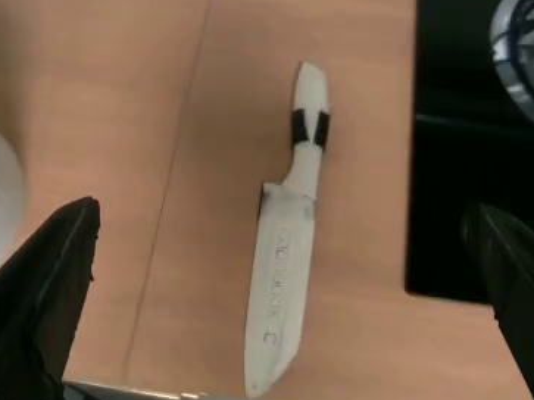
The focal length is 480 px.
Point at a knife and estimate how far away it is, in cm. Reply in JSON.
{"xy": [289, 197], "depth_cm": 36.9}
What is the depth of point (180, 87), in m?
0.409
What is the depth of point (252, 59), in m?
0.419
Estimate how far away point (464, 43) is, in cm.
42.8
